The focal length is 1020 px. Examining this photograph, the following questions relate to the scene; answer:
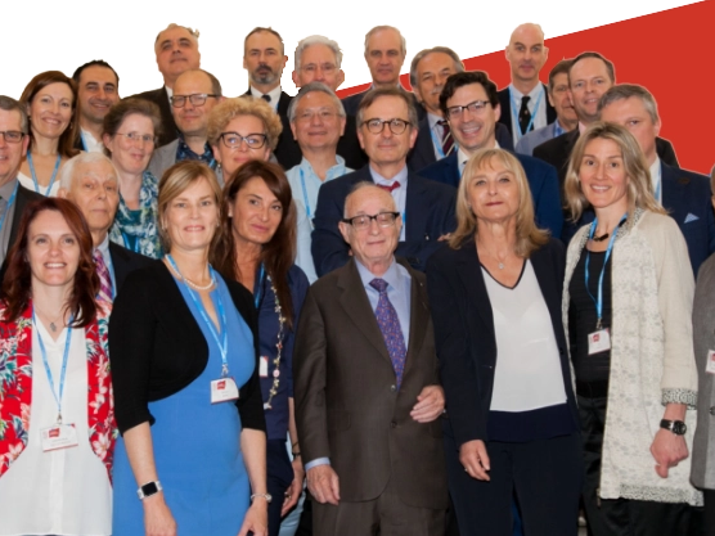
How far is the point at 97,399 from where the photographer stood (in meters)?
3.16

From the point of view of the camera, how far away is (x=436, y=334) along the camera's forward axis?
12.3 feet

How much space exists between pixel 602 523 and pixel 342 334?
1154mm

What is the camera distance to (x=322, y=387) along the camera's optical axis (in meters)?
3.66

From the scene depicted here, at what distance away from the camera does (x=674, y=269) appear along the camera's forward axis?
3.79 meters

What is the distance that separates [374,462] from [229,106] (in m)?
1.94

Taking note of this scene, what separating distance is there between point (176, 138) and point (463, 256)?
245cm

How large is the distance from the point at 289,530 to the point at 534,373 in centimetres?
117

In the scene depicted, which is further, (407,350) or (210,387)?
(407,350)

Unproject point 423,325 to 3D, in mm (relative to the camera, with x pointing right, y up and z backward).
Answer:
(244, -214, -3769)

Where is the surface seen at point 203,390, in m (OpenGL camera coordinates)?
(-0.48, -0.38, -3.15)

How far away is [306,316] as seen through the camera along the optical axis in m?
3.72

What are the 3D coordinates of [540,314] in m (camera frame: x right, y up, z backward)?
(0.67, -0.17, -3.77)

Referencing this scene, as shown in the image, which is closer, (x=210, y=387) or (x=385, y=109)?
(x=210, y=387)

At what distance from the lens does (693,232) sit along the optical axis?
4.32 m

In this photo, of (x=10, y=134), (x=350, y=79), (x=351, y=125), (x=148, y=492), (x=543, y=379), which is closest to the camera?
(x=148, y=492)

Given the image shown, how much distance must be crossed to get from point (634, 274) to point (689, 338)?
298mm

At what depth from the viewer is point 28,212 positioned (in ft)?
11.0

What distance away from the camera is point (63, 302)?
10.7 ft

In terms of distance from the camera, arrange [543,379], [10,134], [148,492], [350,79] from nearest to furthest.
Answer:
[148,492] < [543,379] < [10,134] < [350,79]

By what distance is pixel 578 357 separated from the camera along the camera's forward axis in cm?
380

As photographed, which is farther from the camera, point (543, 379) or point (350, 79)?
point (350, 79)

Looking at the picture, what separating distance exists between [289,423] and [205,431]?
729 mm
